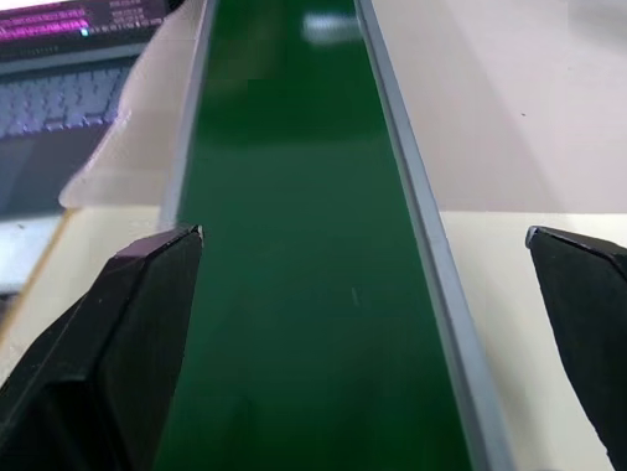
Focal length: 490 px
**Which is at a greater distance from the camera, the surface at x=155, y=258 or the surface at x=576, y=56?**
the surface at x=576, y=56

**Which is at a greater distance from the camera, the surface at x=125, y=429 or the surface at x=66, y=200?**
the surface at x=66, y=200

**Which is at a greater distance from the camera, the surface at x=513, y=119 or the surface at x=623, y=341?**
the surface at x=513, y=119

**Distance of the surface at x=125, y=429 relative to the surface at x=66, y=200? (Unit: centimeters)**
21.9 cm

